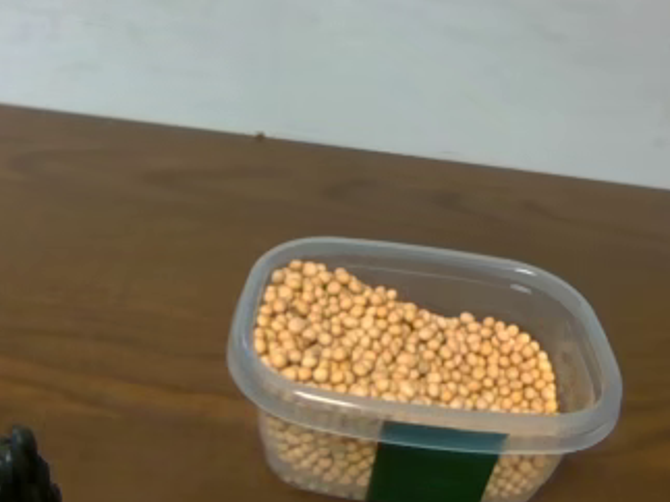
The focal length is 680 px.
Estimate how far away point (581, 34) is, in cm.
56.6
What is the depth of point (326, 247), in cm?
32.1
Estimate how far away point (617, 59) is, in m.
0.578
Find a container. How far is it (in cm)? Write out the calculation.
Position in the image: (324, 426)
Opposite edges: (229, 356), (621, 396)
Size in the image = sqrt((621 - 229)^2 + (396 - 356)^2) = 394 px
True size ≈ 15.0 cm
Distance = focal length * true size / size in the image = 680 * 15.0 / 394 = 25.9 cm
